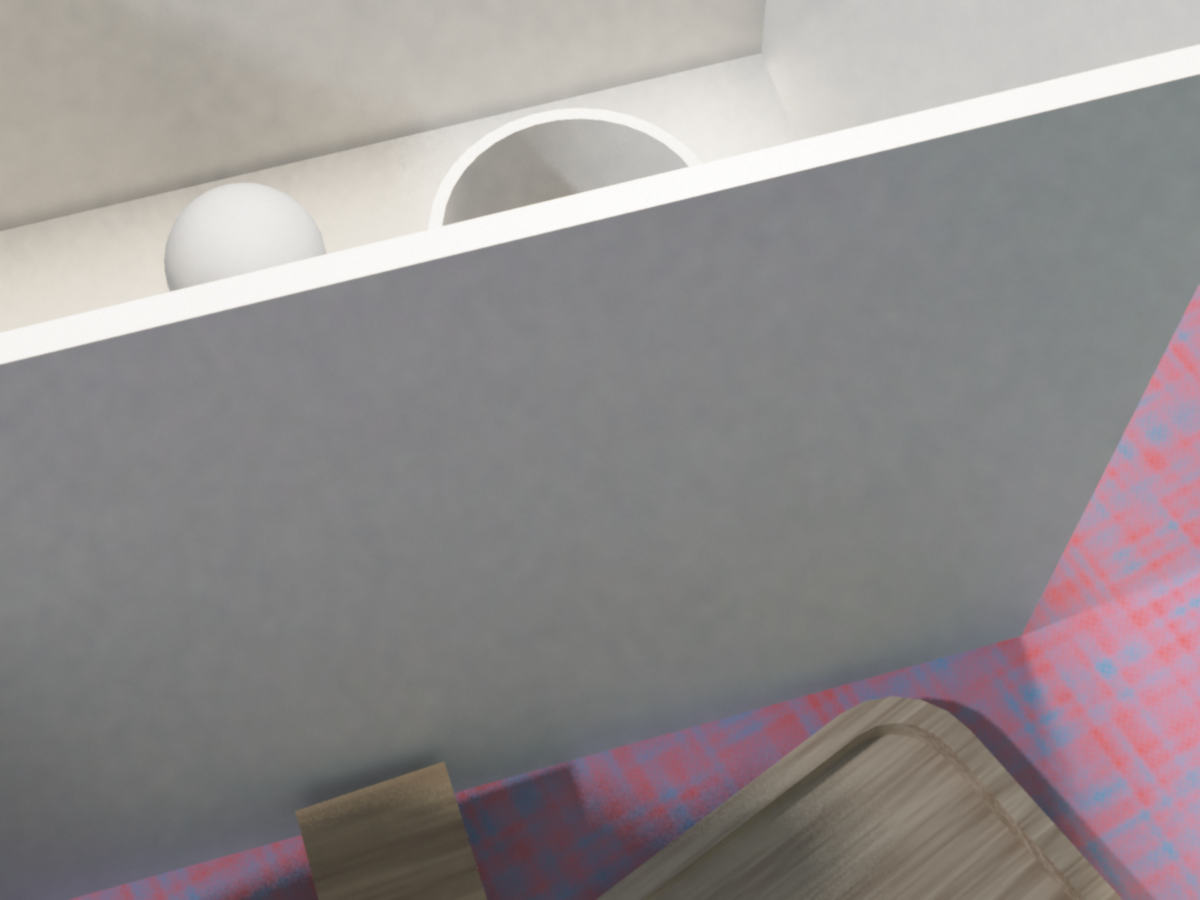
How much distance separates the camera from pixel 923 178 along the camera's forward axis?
248mm

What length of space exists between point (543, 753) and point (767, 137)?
199 mm

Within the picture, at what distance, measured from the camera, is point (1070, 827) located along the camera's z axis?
41.7 centimetres

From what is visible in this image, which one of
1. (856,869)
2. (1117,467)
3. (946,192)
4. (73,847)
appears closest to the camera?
(946,192)

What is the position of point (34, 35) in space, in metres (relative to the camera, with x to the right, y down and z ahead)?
(-0.142, -0.104, 0.442)

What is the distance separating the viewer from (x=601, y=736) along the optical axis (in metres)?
0.42

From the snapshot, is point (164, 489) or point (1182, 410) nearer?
point (164, 489)

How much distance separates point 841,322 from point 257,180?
0.28 meters

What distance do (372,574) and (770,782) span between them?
142 millimetres

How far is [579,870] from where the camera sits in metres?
0.41

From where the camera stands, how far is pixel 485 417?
0.893 feet

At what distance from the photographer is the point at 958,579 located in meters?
0.39

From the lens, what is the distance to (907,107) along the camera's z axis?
1.344 feet

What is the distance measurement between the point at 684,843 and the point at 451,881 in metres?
0.06

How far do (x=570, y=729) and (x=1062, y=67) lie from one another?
18.5cm

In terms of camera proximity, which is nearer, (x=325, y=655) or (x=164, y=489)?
(x=164, y=489)

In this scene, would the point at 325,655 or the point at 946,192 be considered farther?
the point at 325,655

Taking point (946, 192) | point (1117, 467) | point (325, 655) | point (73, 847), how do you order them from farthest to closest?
1. point (1117, 467)
2. point (73, 847)
3. point (325, 655)
4. point (946, 192)

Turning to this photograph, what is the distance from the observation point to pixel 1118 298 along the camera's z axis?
0.30 meters

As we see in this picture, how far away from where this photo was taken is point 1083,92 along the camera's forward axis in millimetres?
243

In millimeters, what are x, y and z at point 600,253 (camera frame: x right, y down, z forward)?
(0, -27, 242)

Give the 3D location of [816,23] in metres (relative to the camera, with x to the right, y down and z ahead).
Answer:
(0.057, -0.113, 0.464)

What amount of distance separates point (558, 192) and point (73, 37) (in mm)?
130
